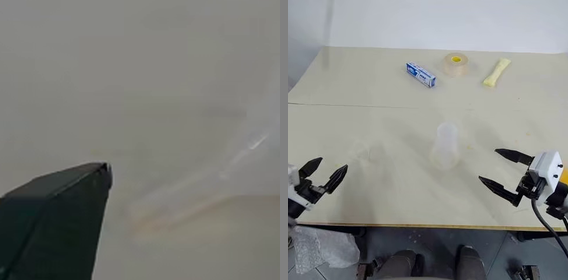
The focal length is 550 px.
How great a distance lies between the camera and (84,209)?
0.09 m

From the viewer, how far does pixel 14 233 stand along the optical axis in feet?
0.23

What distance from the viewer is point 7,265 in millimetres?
67

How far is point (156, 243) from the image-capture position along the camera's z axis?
0.15 m

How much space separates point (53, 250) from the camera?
7.7cm

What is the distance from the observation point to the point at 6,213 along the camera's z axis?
0.08 metres

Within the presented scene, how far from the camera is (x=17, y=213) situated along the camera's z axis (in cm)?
7.5

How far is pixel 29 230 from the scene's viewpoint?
7.1cm

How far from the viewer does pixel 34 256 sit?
0.235ft
